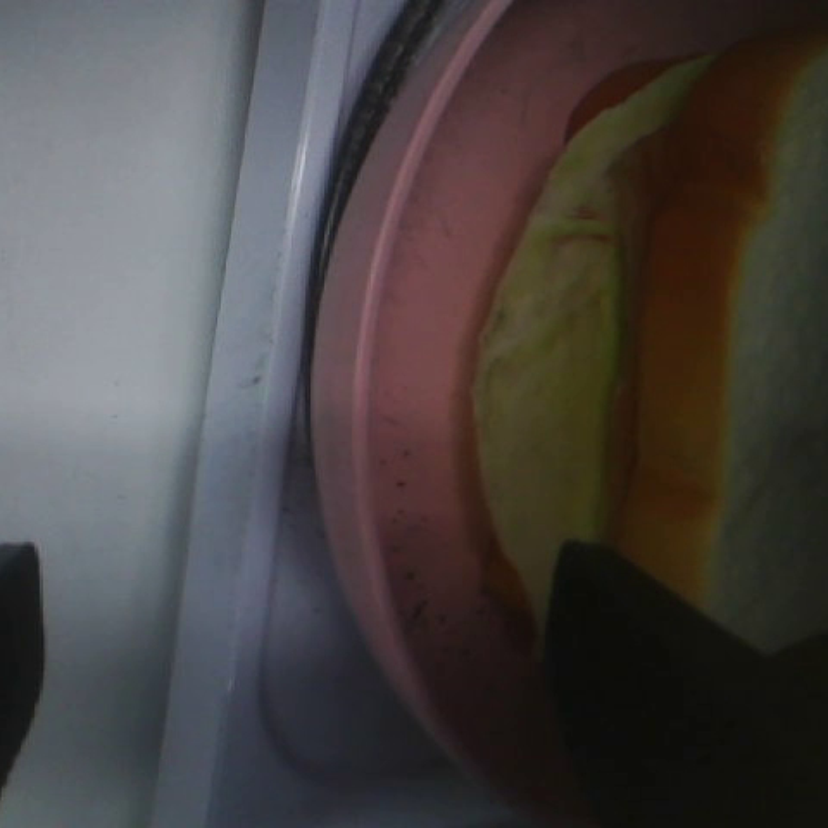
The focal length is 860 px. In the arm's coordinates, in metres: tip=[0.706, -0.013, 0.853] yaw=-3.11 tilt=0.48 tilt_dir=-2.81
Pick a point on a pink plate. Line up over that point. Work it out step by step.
Pink plate: pixel (466, 145)
Going straight down, the gripper lands at: (88, 414)
Error right in the picture ≈ 0.070 m
Error up in the picture ≈ 0.066 m
Picture right, in the arm's axes = (cos(yaw), sin(yaw)) = (cos(-3.11), sin(-3.11)) = (-1.000, -0.032)
Picture up, in the arm's axes = (-sin(yaw), cos(yaw)) = (0.032, -1.000)
Move = error right × picture right + error up × picture up = 0.070 × (-1.000, -0.032) + 0.066 × (0.032, -1.000) = (-0.068, -0.068) m
Target = tip + move = (0.706, -0.013) + (-0.068, -0.068) = (0.638, -0.081) m
Distance to move = √((-0.068)² + (-0.068)²) = 0.096 m
Lined up before moving (within 0.02 m)? 0.096 ≥ 0.02, so no
